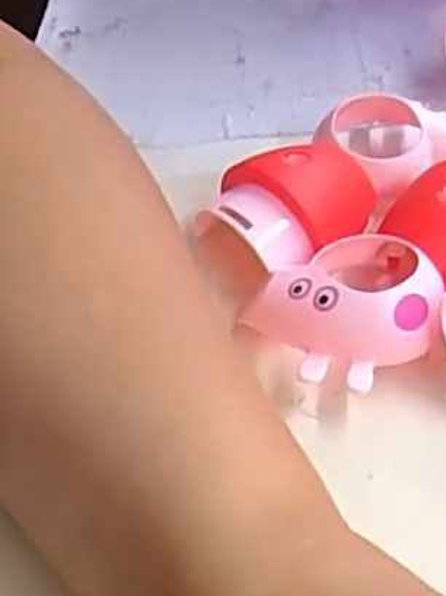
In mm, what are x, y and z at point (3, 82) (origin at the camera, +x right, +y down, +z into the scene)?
(-64, -63, 251)

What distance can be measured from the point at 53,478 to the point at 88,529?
1.5 cm

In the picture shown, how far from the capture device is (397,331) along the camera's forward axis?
23.9 centimetres

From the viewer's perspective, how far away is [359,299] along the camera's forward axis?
0.788ft

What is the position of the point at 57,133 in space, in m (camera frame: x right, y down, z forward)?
(-0.048, -0.048, 0.248)

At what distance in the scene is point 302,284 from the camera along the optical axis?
0.248 m

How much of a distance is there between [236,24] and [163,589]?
33.7 centimetres

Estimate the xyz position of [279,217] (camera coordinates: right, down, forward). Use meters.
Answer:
(0.019, -0.026, 0.278)

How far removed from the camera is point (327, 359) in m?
0.246

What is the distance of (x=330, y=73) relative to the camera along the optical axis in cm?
38.1

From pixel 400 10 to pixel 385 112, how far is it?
0.419 ft

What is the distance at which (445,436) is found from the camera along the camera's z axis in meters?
0.237

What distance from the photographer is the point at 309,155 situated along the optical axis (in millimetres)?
286

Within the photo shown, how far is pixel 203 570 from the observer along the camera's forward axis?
146 millimetres

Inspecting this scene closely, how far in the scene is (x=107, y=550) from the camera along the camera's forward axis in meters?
0.168
